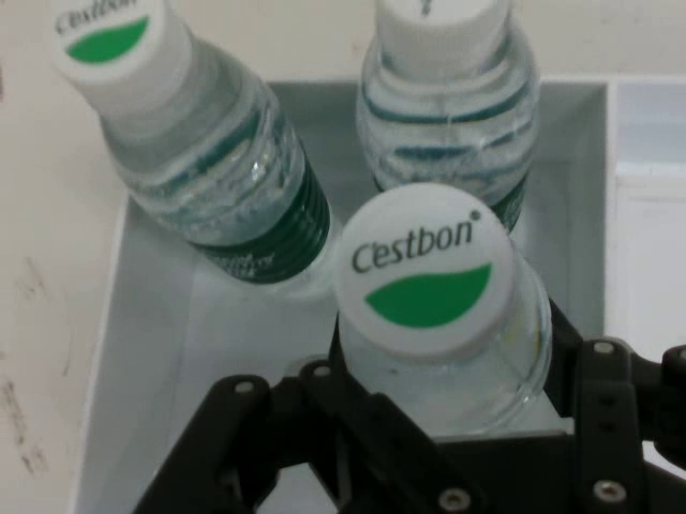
**Question:** What's the camera depth reading for the spot at (627, 194), in inches? Roughly is fine. Digits only.
**Answer:** 9

**Question:** Give the depth of the spot at (238, 357) relative to the camera. Measure in inches. Roughly is fine. Digits only.
**Answer:** 13

**Question:** Which of the two, the spot at (533, 197) or the spot at (106, 365), is further from the camera?
**Answer:** spot at (533, 197)

**Question:** How far off is the spot at (4, 32) from whoever took this picture, in inches? Roughly is fine. Digits only.
**Answer:** 16

**Question:** Report the depth value at the spot at (59, 462). Measure in inches. Roughly is fine. Digits only.
**Answer:** 13

**Question:** What depth would a depth sensor at the camera report for the spot at (78, 248), in inches? Roughly is fine. Digits only.
**Answer:** 14

